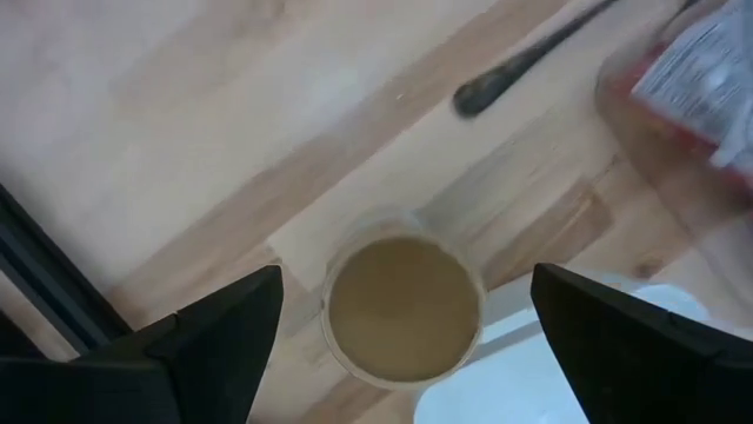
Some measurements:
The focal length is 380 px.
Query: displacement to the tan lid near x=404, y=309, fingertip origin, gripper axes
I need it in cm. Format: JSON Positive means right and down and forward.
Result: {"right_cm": -0.1, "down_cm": 2.4, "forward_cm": 2.2}
